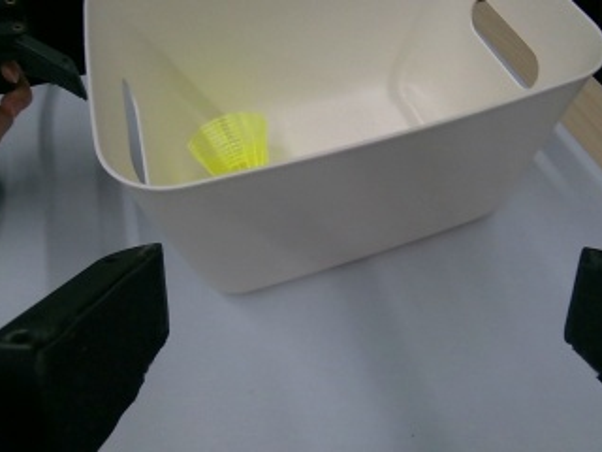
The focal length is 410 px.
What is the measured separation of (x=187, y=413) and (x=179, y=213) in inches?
5.72

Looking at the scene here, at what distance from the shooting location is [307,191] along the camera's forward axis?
0.19 m

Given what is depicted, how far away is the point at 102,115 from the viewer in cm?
20.0

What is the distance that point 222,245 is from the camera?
0.729 feet

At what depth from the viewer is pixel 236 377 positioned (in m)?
0.27

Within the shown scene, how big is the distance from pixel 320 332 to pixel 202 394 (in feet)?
0.28

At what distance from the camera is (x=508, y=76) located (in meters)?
0.27

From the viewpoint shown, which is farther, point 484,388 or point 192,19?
point 192,19

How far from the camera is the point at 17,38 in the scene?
247 mm

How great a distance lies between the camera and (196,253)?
228 millimetres

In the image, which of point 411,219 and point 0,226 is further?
point 0,226

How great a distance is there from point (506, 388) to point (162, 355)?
0.750 ft

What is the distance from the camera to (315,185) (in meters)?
0.19

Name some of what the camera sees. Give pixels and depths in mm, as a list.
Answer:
- yellow shuttlecock (230, 140): 334 mm

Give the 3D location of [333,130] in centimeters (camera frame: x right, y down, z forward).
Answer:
(3.0, -8.5, 36.6)

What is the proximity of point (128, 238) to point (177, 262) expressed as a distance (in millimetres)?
47

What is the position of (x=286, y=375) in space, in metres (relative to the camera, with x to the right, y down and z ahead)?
(-0.009, 0.098, 0.269)
